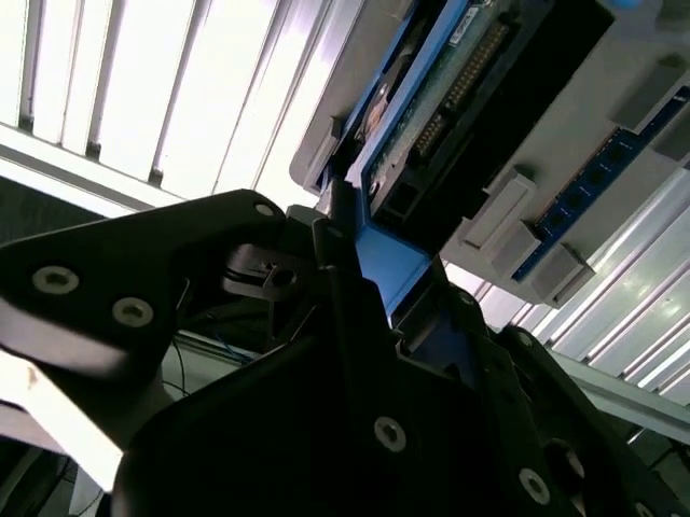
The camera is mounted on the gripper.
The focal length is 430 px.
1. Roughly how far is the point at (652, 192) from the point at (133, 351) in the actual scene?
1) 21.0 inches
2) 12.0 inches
2) 12.0 inches
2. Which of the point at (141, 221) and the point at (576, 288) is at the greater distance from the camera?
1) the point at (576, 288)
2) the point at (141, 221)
1) the point at (576, 288)
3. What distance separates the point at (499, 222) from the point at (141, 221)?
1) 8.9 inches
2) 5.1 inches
1) 8.9 inches
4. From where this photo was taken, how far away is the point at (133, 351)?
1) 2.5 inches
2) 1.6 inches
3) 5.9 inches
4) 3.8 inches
1) 2.5 inches
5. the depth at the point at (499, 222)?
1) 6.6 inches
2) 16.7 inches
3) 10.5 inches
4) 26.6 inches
3) 10.5 inches
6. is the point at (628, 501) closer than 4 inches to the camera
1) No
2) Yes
2) Yes
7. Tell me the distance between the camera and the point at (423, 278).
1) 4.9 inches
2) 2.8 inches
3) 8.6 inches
1) 4.9 inches
